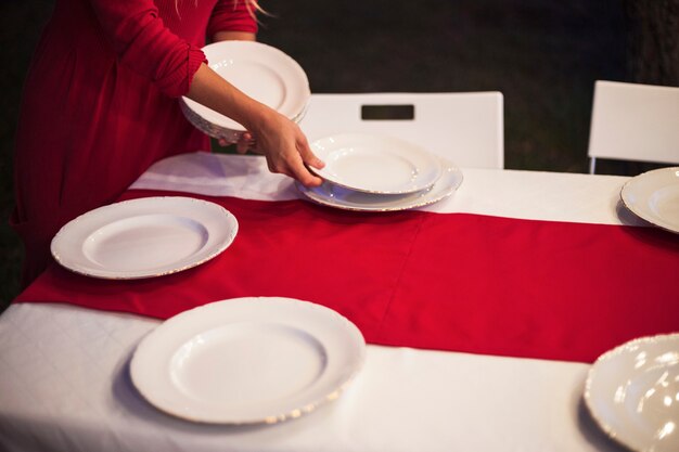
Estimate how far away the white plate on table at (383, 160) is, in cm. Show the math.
Edges: (309, 167), (438, 177)
Actual span ≈ 29.1 cm
Apparent span = √((438 - 309)² + (177 - 167)²) = 129 px
Focal length ≈ 720 px
Distance = focal length · actual span / apparent span = 720 · 29.1 / 129 = 162.4 cm
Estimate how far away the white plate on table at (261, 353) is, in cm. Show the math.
Edges: (131, 360), (363, 360)
Actual span ≈ 32.0 cm
Apparent span = 363 - 131 = 232 px
Distance = focal length · actual span / apparent span = 720 · 32.0 / 232 = 99.3 cm
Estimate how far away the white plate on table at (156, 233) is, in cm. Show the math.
Edges: (50, 250), (238, 226)
Actual span ≈ 35.2 cm
Apparent span = √((238 - 50)² + (250 - 226)²) = 190 px
Distance = focal length · actual span / apparent span = 720 · 35.2 / 190 = 133.4 cm
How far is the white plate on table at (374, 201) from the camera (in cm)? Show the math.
Edges: (305, 197), (461, 172)
Actual span ≈ 32.5 cm
Apparent span = √((461 - 305)² + (197 - 172)²) = 158 px
Distance = focal length · actual span / apparent span = 720 · 32.5 / 158 = 148.1 cm
